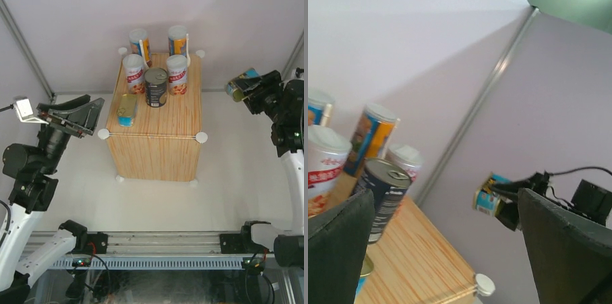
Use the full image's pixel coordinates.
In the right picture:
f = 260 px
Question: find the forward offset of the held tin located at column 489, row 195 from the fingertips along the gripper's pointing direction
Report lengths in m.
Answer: 0.211 meters

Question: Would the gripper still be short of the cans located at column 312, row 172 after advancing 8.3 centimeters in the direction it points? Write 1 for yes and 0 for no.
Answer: 1

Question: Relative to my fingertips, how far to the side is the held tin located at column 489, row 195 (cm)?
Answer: Right: 8.7 centimeters

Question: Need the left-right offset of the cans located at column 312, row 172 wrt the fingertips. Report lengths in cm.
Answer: Left: 17.3 centimeters

